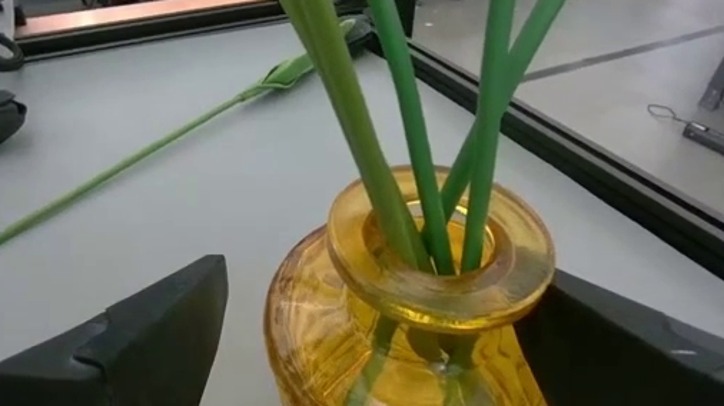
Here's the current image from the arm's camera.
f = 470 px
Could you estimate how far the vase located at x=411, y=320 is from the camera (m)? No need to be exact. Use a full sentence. The vase located at x=411, y=320 appears at a camera distance of 0.09 m.
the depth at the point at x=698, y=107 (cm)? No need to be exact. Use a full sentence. The camera is separated from the point at x=698, y=107 by 218 cm.
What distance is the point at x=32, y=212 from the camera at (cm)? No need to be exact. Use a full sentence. The depth of the point at x=32, y=212 is 23 cm.
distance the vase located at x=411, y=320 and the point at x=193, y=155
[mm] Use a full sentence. The 3D distance between the vase located at x=411, y=320 and the point at x=193, y=155 comes to 221 mm.
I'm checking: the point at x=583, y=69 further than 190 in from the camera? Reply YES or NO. NO
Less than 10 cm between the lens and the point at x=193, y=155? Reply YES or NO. NO
